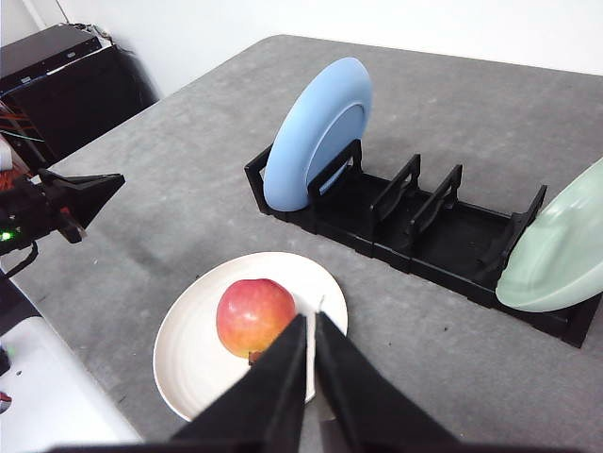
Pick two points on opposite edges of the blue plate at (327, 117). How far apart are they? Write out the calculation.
Physical size ≈ 18.4 cm
Opposite edges: (266, 198), (366, 69)
Size in the image = sqrt((366 - 266)^2 + (198 - 69)^2) = 163 px
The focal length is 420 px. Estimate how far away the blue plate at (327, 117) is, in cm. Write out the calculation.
Depth = focal length * physical size / size in the image = 420 * 18.4 / 163 = 47.4 cm
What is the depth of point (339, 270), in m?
0.496
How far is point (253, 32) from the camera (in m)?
1.133
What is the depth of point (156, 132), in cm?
82.6
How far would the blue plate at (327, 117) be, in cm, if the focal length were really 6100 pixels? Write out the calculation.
Depth = focal length * physical size / size in the image = 6100 * 18.4 / 163 = 688.6 cm
